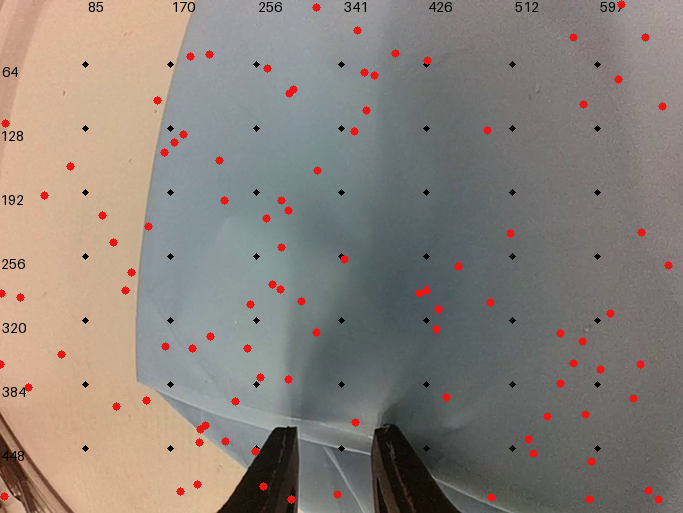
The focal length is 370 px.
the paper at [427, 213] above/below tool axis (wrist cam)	2.3 inches up
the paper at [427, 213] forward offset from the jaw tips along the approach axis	0.7 inches
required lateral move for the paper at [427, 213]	right
